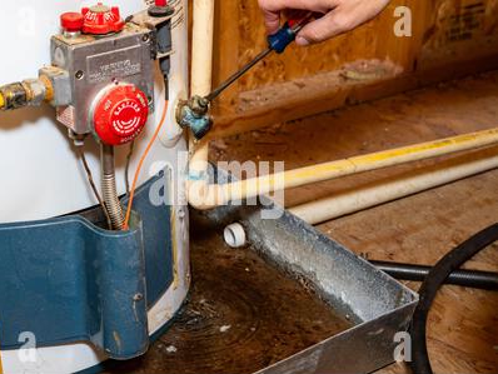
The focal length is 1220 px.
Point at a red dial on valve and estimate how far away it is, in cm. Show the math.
Position in the image: (120, 115)
Endpoints: (105, 143), (137, 88)
Span in the image = √((137 − 105)² + (143 − 88)²) = 64 px
Real span ≈ 7.3 cm
Distance from the camera = focal length × real span ÷ span in the image = 1220 × 7.3 ÷ 64 = 139.2 cm
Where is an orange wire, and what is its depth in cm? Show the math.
Position in the image: (140, 166)
Endpoints: (123, 229), (167, 100)
Span in the image = √((167 − 123)² + (229 − 100)²) = 136 px
Real span ≈ 16.8 cm
Distance from the camera = focal length × real span ÷ span in the image = 1220 × 16.8 ÷ 136 = 150.7 cm
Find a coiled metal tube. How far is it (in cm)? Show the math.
Position in the image: (110, 188)
Endpoints: (103, 144), (116, 229)
Span in the image = √((116 − 103)² + (229 − 144)²) = 86 px
Real span ≈ 10.5 cm
Distance from the camera = focal length × real span ÷ span in the image = 1220 × 10.5 ÷ 86 = 149.0 cm
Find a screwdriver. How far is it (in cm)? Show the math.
Position in the image: (273, 44)
Endpoints: (204, 100), (313, 13)
Span in the image = √((313 − 204)² + (100 − 13)²) = 139 px
Real span ≈ 18.4 cm
Distance from the camera = focal length × real span ÷ span in the image = 1220 × 18.4 ÷ 139 = 161.5 cm
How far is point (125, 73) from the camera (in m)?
1.420
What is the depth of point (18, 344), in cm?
153.8
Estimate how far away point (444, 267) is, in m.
1.816
